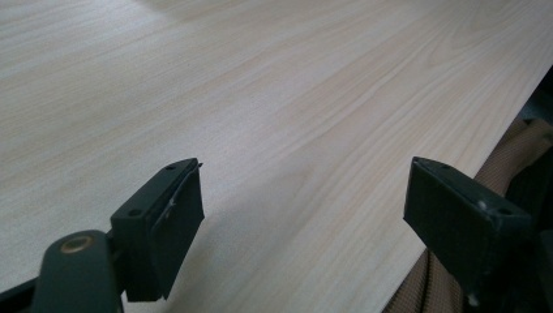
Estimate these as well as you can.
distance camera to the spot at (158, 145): 13.8 cm
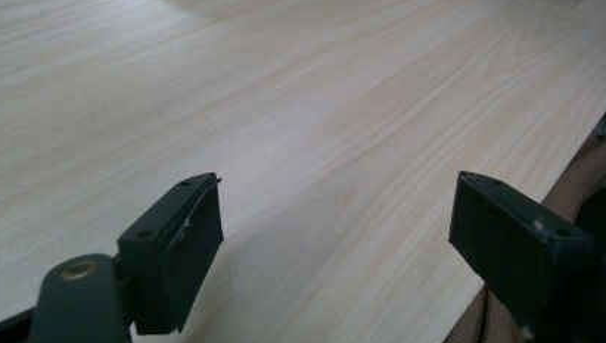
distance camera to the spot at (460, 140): 18.0 cm
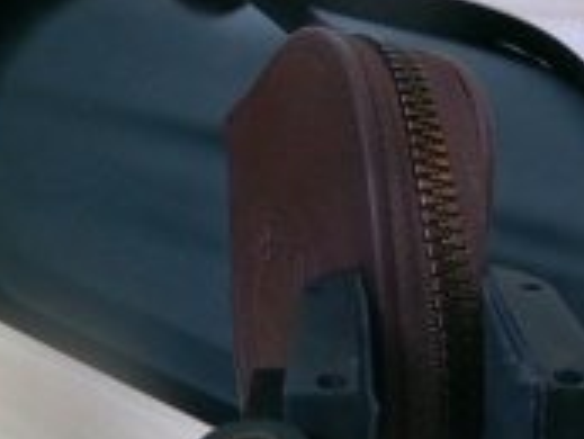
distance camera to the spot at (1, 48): 33.8 cm
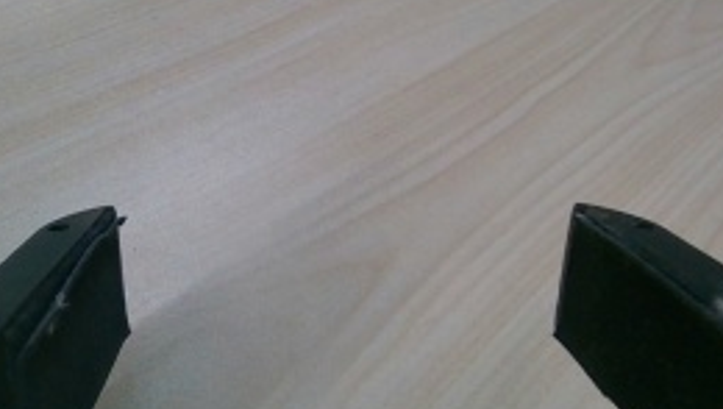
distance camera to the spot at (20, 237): 12.3 cm
